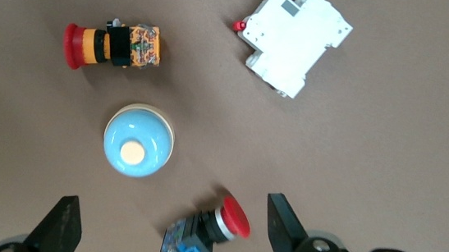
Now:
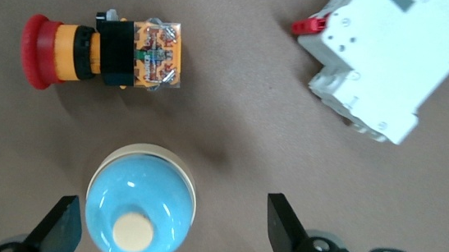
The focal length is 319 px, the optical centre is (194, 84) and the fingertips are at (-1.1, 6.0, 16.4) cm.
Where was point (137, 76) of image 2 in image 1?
[132, 60]
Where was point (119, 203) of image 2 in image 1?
[124, 137]
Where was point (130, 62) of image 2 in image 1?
[128, 51]
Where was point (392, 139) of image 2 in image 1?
[290, 95]
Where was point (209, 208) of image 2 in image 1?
[183, 145]
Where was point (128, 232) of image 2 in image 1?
[129, 152]
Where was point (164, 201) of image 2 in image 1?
[152, 136]
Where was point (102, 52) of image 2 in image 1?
[111, 46]
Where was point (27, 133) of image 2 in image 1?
[65, 97]
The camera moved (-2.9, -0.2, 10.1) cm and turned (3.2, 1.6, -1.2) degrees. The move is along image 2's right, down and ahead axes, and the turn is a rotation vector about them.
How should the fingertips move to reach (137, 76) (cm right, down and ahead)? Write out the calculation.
Same point in image 1: (132, 60)
Lens distortion: small
Without the rotation = (132, 60) rotated by (-3.2, -1.6, 1.2) degrees = (123, 76)
Disparity in x = 123 - 137 = -14 px
Pixels from centre = 123 - 194 = -71 px
Depth = (focal length * move right - pixels from centre * move ahead) / disparity = (319 * (-2.9) - (-71) * 10.1) / (-14) = (-925.1 - (-717.1)) / (-14) = -208 / (-14) = 14.9 cm
Right of the camera = (x - centre x) * depth / focal length = (137 - 194) * 14.9 / 319 = -2.7 cm
Down from the camera = (y - centre y) * depth / focal length = (76 - 84) * 14.9 / 319 = -0.4 cm
From the fingertips = (right, down, depth) - fingertips = (-2.7, -0.4, 14.9) - (-1.1, 6.0, 16.4) = (-1.6, -6.4, -1.5) cm
Would closing now pinch that exact spot? no
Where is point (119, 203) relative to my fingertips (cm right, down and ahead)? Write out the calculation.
Same point in image 1: (124, 137)
Lens distortion: small
Without the rotation = (124, 137) rotated by (-3.2, -1.6, 1.2) degrees = (112, 154)
Disparity in y = 154 - 203 = -49 px
Pixels from centre = 154 - 84 = 70 px
Depth = (focal length * move down - pixels from centre * move ahead) / disparity = (319 * (-0.2) - 70 * 10.1) / (-49) = (-63.8 - 707) / (-49) = -770.8 / (-49) = 15.7 cm
Right of the camera = (x - centre x) * depth / focal length = (119 - 194) * 15.7 / 319 = -3.7 cm
Down from the camera = (y - centre y) * depth / focal length = (203 - 84) * 15.7 / 319 = 5.9 cm
From the fingertips = (right, down, depth) - fingertips = (-3.7, 5.9, 15.7) - (-1.1, 6.0, 16.4) = (-2.6, -0.1, -0.7) cm
Would closing now pinch that exact spot? maybe
